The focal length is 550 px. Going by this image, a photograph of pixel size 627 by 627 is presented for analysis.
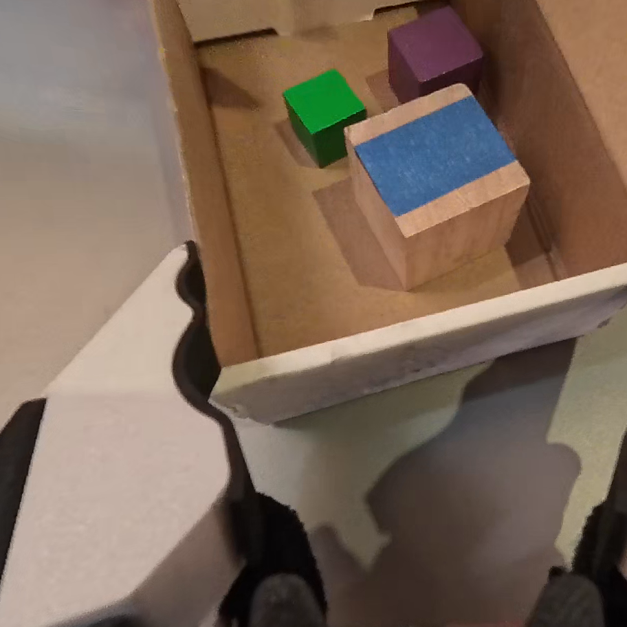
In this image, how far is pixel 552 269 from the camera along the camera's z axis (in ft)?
0.556

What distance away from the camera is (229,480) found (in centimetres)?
7.7

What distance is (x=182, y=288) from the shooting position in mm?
120

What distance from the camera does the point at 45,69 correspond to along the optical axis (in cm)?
23.1

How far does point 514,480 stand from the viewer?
15.4cm
